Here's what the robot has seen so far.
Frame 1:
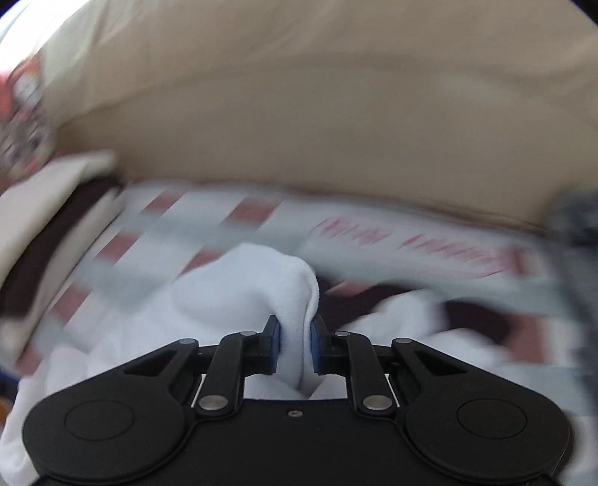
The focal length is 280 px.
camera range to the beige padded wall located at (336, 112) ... 36.2 centimeters.
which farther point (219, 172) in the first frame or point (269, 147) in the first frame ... Point (219, 172) in the first frame.
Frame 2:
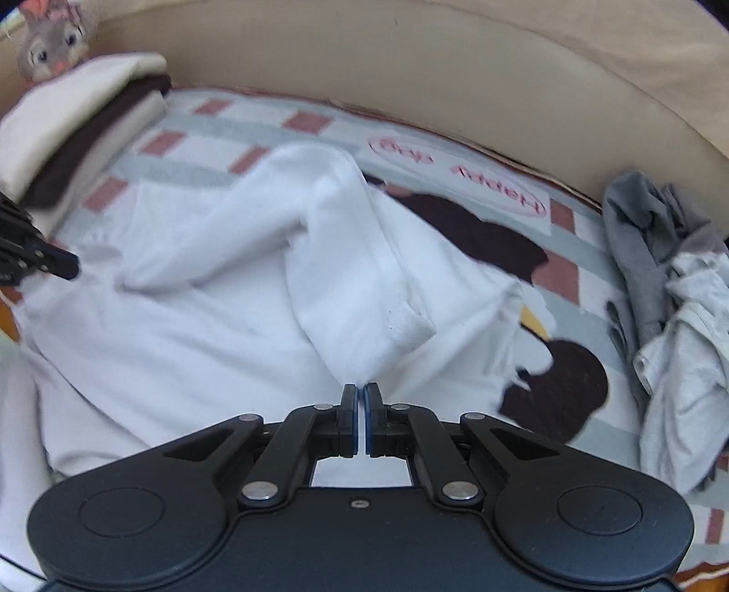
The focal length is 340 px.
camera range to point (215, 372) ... 24.7 centimeters.
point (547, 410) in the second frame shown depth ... 26.3 centimeters.
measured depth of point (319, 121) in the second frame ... 46.5 centimeters.
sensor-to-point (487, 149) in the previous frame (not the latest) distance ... 30.4 centimeters.
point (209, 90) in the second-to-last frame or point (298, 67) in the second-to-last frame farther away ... Point (209, 90) in the second-to-last frame.
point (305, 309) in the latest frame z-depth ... 22.3 centimeters.
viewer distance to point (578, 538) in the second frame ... 3.6 centimeters.
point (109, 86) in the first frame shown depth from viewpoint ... 43.5 centimeters.
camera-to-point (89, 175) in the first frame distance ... 40.3 centimeters.
